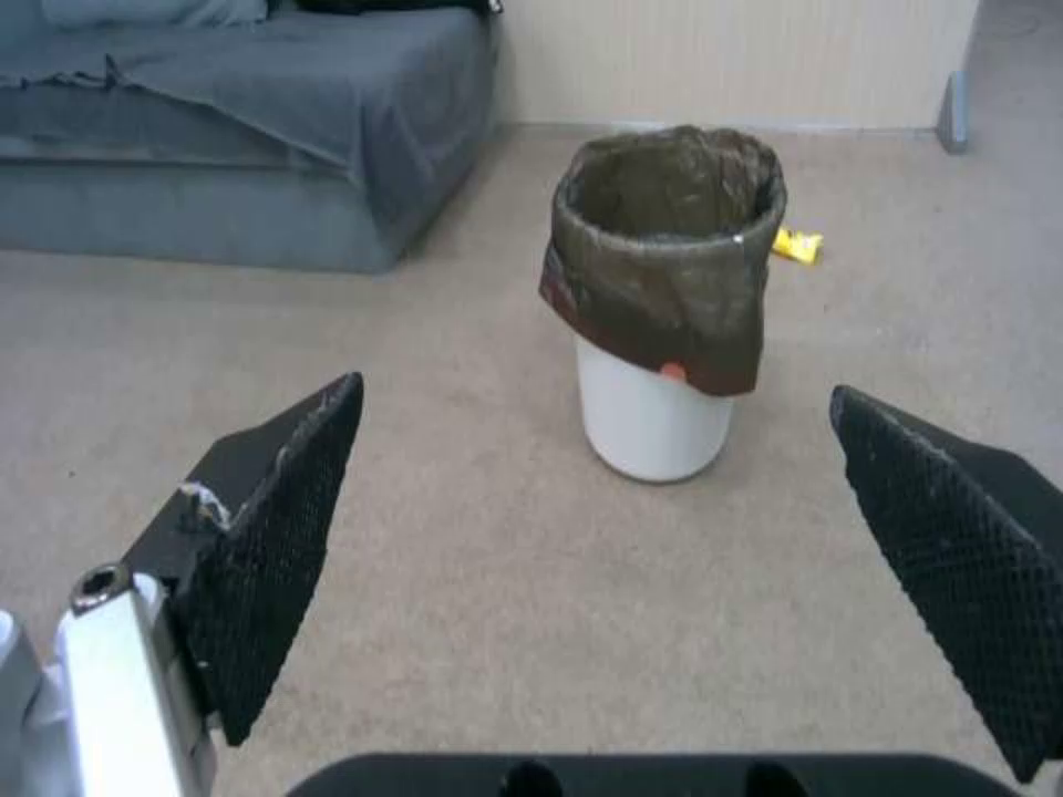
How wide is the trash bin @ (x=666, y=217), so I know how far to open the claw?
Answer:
9.8 inches.
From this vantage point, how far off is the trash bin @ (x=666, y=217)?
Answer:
29.1 inches.
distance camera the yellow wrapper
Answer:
39.9 inches.
